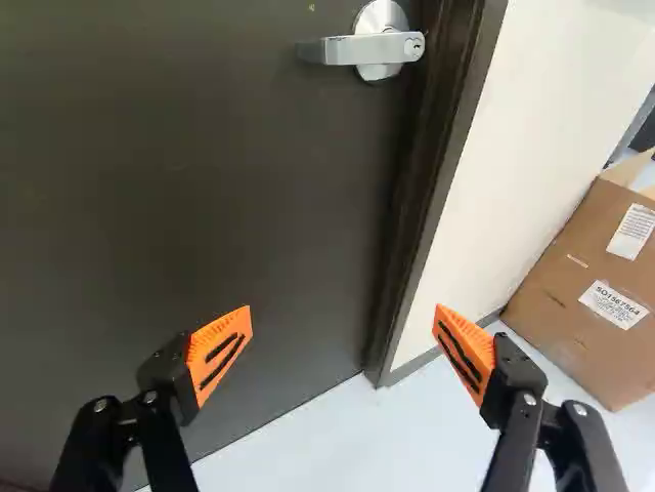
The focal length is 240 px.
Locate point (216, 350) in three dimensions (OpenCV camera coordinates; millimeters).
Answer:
(-70, 55, 142)

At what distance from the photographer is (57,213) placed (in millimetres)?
257

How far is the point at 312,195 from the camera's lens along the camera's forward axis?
392mm

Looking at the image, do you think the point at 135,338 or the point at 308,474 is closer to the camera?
the point at 135,338

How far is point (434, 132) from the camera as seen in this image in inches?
14.22

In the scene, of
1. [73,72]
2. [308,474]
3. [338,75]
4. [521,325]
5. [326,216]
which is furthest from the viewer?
[521,325]

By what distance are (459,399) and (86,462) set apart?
1034 mm

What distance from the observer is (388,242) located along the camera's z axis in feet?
1.76

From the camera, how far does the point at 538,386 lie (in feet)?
0.35

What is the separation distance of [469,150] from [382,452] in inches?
33.64

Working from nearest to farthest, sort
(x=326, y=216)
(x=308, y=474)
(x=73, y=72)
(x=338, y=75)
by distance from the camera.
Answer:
(x=73, y=72), (x=338, y=75), (x=326, y=216), (x=308, y=474)

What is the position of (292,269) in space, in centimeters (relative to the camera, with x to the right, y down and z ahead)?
(-8.5, 2.6, 46.7)

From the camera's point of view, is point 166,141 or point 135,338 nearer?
point 166,141

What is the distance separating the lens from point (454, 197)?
1.493 ft

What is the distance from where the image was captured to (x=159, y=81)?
23.6 centimetres

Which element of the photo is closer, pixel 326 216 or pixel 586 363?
pixel 326 216

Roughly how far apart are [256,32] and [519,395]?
365 millimetres

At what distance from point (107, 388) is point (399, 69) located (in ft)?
2.33

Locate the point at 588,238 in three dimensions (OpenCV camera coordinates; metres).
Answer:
(0.807, -0.055, 0.767)

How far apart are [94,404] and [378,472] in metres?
0.86

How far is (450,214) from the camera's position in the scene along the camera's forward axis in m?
0.48

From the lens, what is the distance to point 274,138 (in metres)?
0.32

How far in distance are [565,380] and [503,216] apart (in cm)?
83.6
